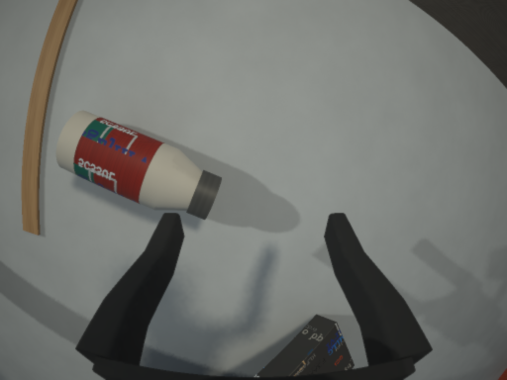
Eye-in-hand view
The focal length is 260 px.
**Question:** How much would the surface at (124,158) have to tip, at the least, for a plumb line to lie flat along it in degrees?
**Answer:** 73 deg

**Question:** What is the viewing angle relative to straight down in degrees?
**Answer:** 14 deg

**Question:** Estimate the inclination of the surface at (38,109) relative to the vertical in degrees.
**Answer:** 90 deg

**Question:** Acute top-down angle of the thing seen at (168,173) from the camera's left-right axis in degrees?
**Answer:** 24 deg

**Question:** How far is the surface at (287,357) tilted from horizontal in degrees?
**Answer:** 90 deg

